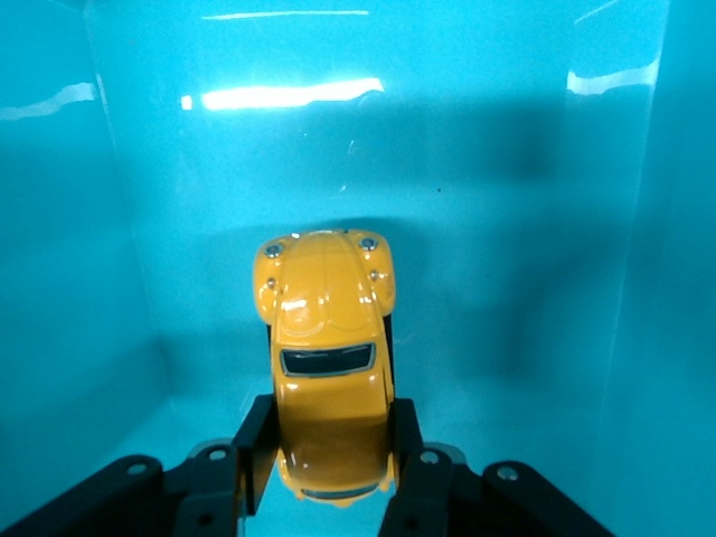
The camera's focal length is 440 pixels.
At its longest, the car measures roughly 0.092 meters.
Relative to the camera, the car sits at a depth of 0.136 meters.
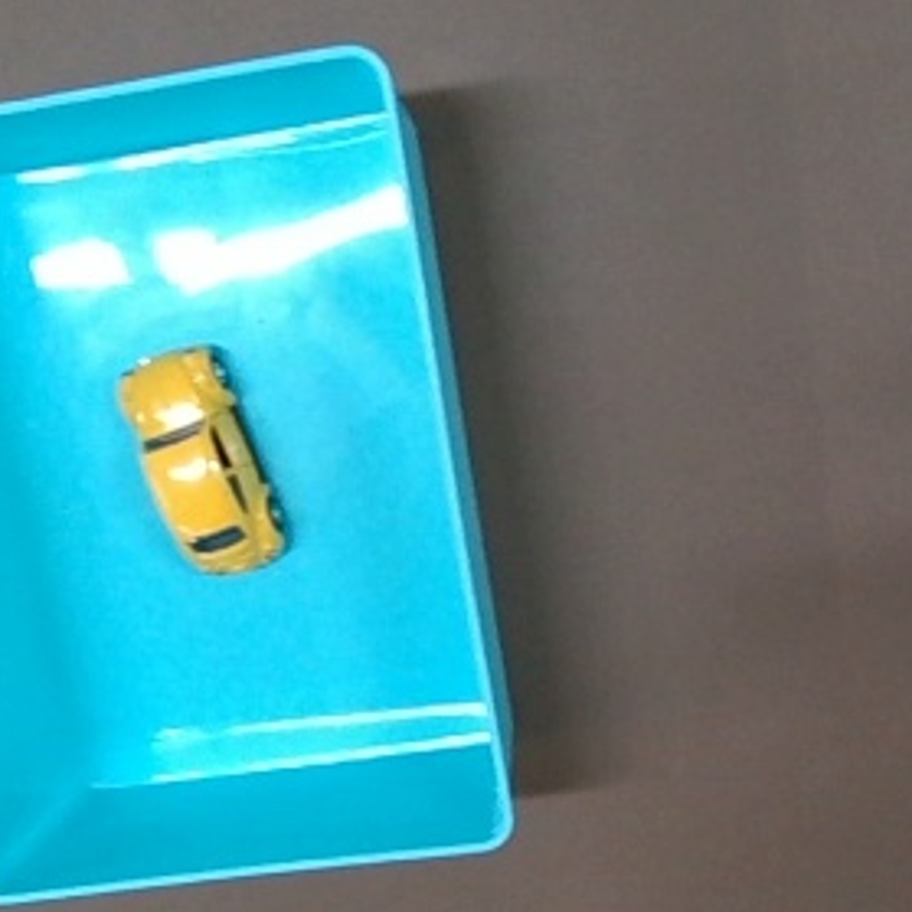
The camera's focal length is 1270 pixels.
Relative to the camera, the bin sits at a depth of 0.555 meters.
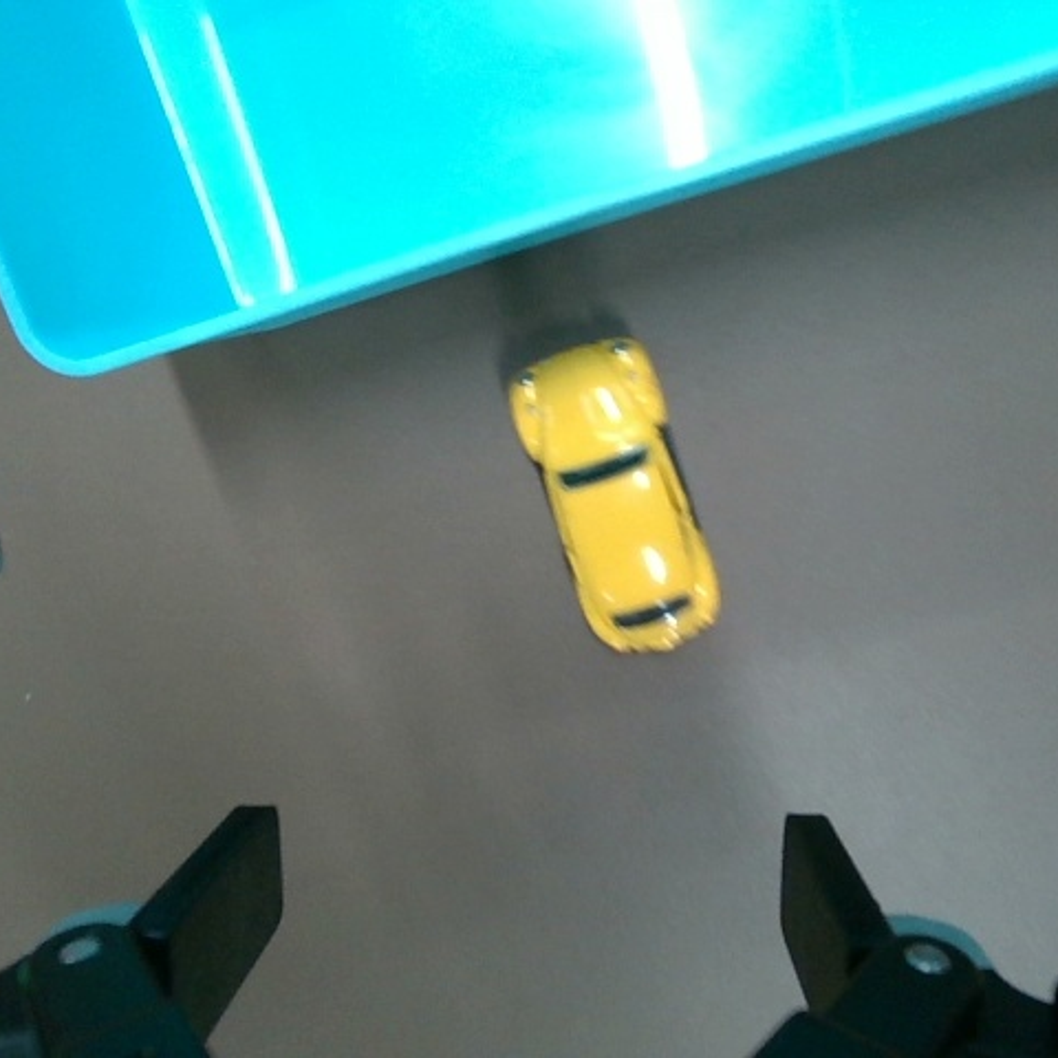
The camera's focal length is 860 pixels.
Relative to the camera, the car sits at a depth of 0.257 meters.
